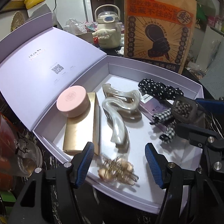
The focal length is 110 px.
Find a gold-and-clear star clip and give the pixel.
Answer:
(117, 169)

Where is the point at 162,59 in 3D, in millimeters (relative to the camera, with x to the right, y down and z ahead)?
(115, -123, 201)

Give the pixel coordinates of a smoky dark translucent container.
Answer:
(184, 110)

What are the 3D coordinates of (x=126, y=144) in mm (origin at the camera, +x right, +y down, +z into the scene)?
(22, 49, 151)

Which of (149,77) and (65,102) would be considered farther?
(149,77)

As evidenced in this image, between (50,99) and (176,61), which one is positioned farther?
(176,61)

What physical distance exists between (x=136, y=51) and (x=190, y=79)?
192 mm

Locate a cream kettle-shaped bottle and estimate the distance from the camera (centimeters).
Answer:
[108,34], 30.5 centimeters

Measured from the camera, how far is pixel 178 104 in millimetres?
109

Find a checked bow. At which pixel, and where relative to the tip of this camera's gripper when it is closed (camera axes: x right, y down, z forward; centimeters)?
(169, 134), offset (7.2, -0.9, 0.0)

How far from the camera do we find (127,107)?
15.5 centimetres

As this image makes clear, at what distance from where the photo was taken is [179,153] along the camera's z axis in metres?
0.14

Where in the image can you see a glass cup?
[7, 146]

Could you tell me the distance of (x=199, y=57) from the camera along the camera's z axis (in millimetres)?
1018

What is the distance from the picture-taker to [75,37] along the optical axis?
0.695ft

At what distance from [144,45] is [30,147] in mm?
293

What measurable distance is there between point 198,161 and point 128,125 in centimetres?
12.5

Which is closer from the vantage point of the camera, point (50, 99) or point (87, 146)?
point (87, 146)

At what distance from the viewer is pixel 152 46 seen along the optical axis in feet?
0.61

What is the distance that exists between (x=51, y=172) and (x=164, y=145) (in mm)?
159

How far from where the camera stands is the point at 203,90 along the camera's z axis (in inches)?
8.56

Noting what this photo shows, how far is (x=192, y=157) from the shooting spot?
0.10 m

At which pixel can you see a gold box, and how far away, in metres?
(79, 132), 0.136 metres
